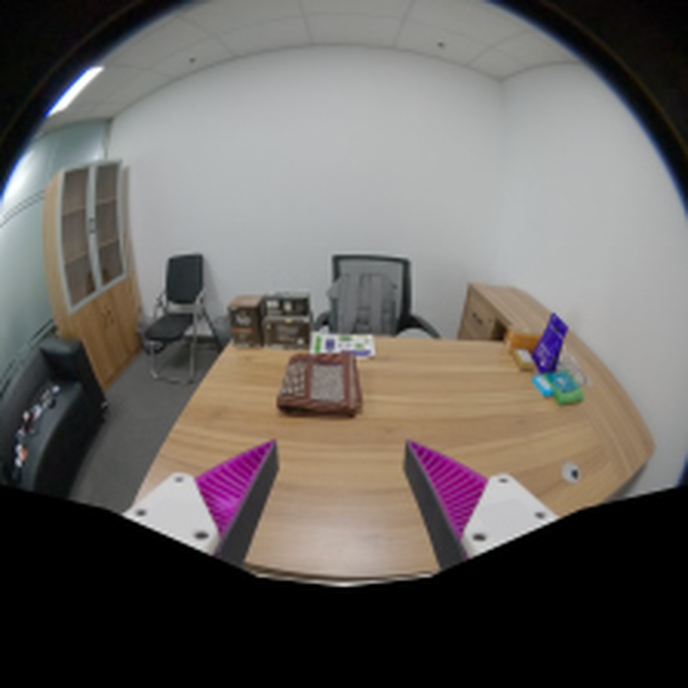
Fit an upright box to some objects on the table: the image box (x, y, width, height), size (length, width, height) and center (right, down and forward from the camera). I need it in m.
- brown patterned bag: [276, 353, 86, 62]; [0.184, 0.162, 0.052]; [-0.054, 0.098, 0.635] m

